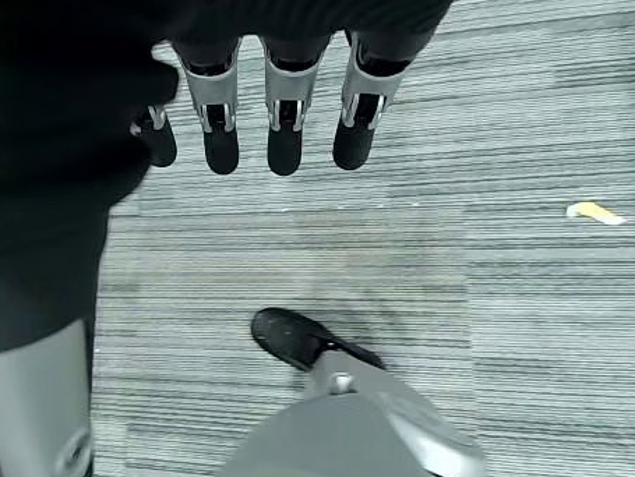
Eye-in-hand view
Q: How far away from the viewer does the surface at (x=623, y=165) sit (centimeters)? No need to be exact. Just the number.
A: 65
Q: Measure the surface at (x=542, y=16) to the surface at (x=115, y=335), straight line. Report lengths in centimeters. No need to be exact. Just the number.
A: 80
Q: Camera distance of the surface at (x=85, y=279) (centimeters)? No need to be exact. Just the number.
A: 9
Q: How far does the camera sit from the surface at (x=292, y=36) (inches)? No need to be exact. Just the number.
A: 4
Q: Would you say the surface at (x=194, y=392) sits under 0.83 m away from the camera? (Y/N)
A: Y
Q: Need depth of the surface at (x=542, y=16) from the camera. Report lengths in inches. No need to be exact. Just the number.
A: 28
